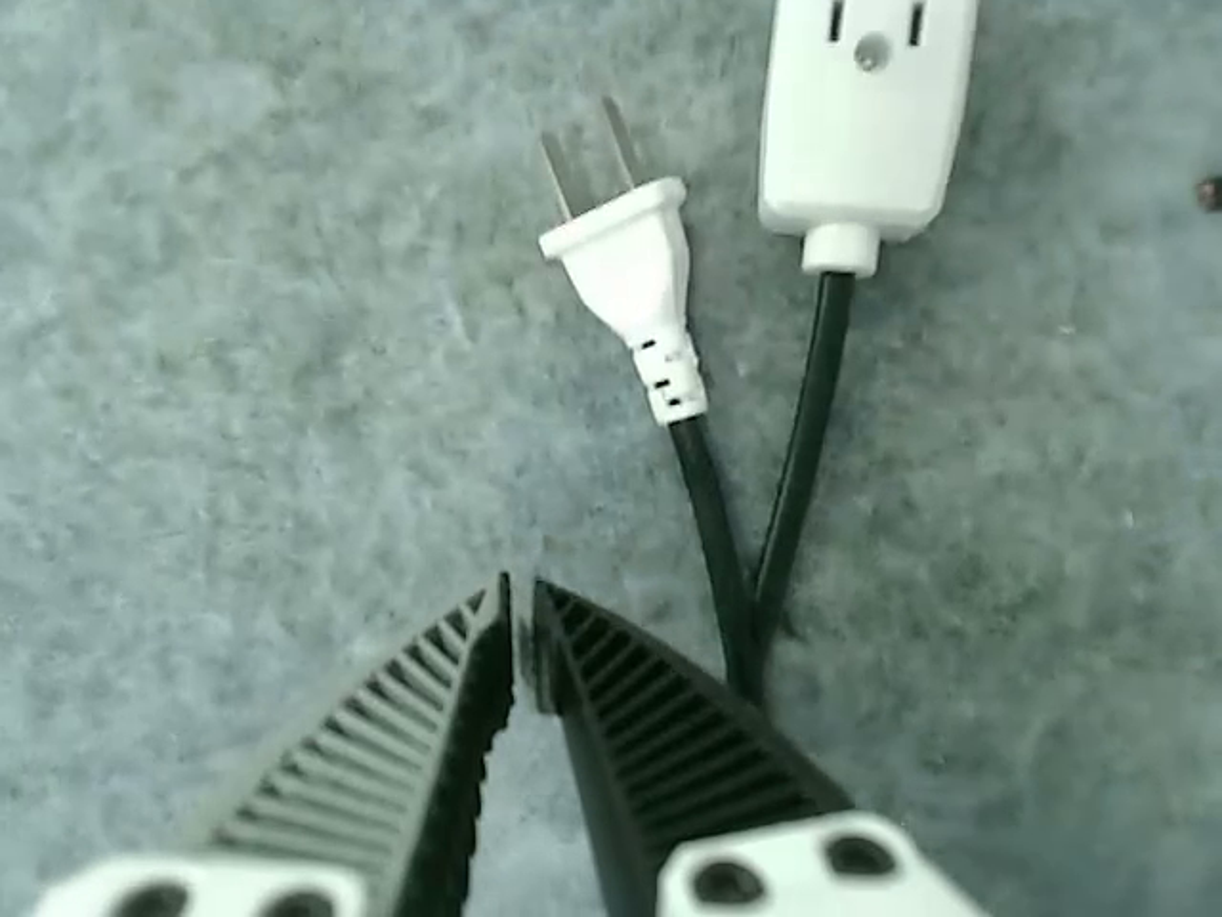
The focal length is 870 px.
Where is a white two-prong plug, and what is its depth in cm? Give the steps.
Position in the image: (621, 249)
Edge pixels: (566, 270), (688, 257)
Size in pixels = sqrt((688 - 566)**2 + (270 - 257)**2) = 123 px
Actual size ~ 1.9 cm
Depth = focal length * actual size / size in pixels = 870 * 1.9 / 123 = 13.4 cm
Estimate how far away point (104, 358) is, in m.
0.149
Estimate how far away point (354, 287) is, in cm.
14.6
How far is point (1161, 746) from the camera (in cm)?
13.5
